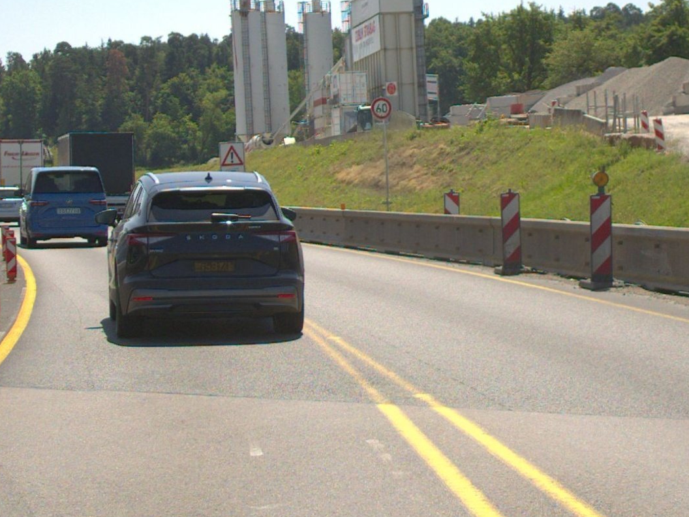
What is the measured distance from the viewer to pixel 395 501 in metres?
10.7

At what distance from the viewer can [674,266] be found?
92.6 ft

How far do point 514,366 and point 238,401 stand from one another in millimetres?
3238

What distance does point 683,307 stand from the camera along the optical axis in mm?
24672

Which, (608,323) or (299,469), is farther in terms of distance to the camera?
(608,323)

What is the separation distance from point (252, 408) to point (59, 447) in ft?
7.67

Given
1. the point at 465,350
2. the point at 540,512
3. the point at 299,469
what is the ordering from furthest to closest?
the point at 465,350 > the point at 299,469 > the point at 540,512

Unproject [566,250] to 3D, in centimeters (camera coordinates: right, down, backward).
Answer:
(326, -11, -3304)

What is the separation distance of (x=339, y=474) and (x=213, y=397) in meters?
4.42

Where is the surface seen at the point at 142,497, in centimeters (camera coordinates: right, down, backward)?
(-99, 116, -1097)

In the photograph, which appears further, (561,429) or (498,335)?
(498,335)

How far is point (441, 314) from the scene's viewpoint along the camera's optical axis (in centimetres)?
2430

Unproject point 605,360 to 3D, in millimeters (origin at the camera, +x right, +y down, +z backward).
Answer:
(2145, 831, -18450)

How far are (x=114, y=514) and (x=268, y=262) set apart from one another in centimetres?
976

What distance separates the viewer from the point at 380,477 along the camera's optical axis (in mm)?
11579

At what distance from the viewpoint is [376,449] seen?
12914 mm

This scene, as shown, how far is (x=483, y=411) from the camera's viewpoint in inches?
579

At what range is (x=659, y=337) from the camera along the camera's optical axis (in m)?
20.7

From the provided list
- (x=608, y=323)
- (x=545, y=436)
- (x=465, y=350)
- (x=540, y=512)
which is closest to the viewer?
(x=540, y=512)

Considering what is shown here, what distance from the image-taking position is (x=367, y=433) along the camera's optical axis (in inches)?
539

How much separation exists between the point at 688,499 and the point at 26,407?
611 centimetres

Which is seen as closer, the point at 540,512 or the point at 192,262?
the point at 540,512

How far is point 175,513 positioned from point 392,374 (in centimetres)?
741
